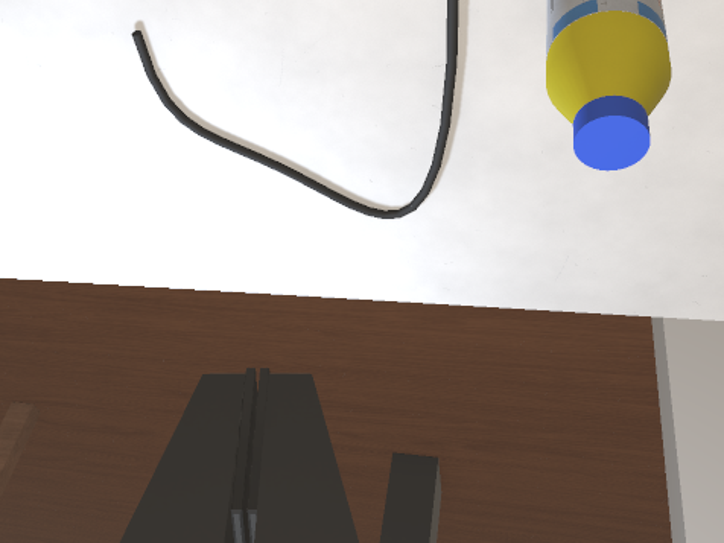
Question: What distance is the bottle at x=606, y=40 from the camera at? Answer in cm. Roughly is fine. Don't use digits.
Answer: Thirty-five centimetres.

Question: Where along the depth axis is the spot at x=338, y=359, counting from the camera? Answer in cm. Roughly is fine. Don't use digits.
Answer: Two hundred forty-three centimetres.

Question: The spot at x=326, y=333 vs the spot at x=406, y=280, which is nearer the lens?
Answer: The spot at x=406, y=280.

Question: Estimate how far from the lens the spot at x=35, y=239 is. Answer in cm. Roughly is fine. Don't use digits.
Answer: Seventy centimetres.

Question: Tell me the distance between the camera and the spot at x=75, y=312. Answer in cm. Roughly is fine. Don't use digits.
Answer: Two hundred forty-seven centimetres.

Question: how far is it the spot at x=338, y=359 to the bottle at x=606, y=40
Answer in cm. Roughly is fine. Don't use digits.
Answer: Two hundred twelve centimetres.

